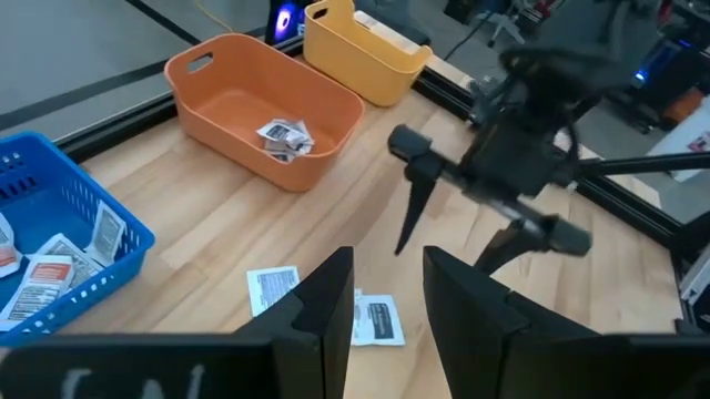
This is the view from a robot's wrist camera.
Q: Is more or less of the small white packet at (109, 226) found on the photo's right half than on its left half? Return JSON.
A: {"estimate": "less"}
Q: Suppose a fan blew on the blue plastic basket at (52, 194) from the side that faces the centre of the picture. Which way would it get pushed, right or left? Return JSON.
A: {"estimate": "left"}
